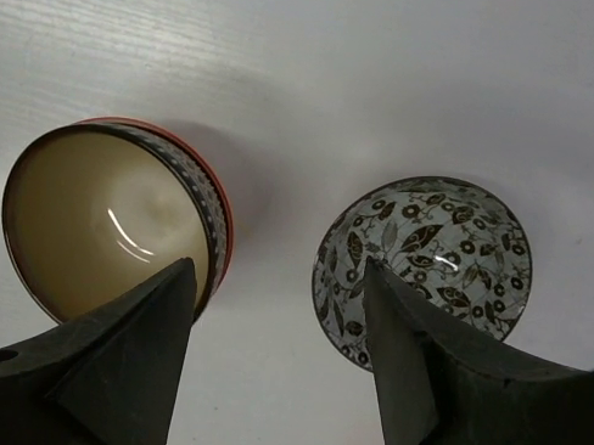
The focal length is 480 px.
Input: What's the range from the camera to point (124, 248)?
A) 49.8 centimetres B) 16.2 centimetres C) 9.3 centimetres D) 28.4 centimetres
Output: D
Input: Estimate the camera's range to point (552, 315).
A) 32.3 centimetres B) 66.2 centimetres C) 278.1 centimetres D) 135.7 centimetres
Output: A
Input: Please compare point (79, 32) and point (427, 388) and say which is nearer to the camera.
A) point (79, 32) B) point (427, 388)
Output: B
